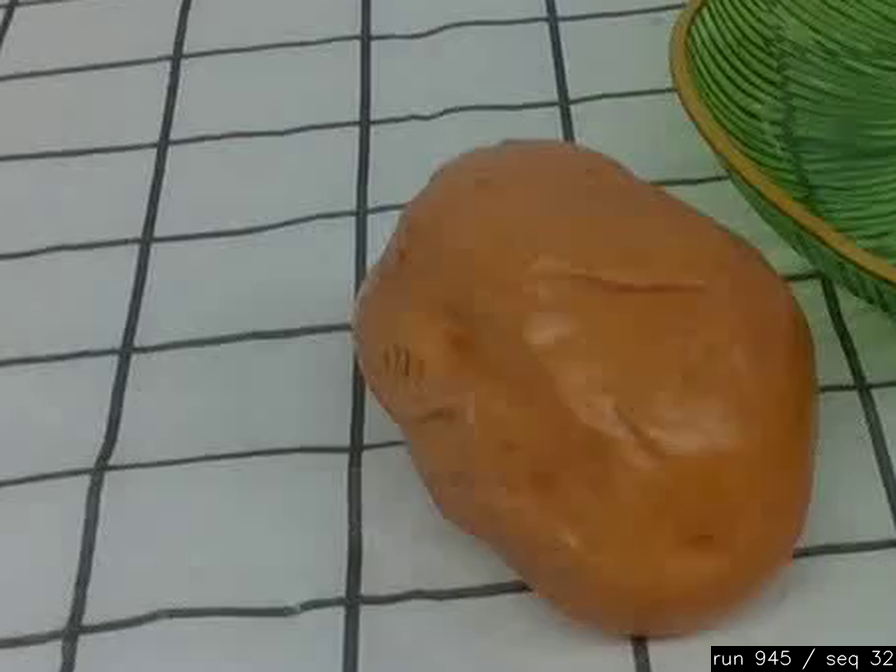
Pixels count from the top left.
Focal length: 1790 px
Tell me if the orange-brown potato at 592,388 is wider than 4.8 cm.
Yes.

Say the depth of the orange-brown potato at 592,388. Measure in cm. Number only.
26.6

